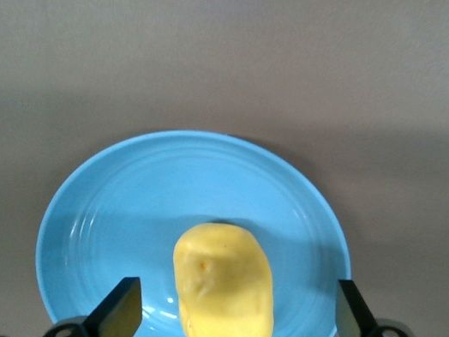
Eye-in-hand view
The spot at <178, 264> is 1.0 inches above the tabletop.
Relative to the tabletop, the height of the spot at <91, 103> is 0.0 inches.
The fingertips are 2.5 inches off the tabletop.
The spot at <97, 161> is 0.9 inches above the tabletop.
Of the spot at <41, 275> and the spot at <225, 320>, the spot at <225, 320> is higher.
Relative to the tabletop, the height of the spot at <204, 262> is 1.2 inches.
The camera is 8.2 inches above the tabletop.
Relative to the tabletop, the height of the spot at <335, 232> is 0.7 inches.
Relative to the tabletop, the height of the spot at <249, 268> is 1.1 inches.
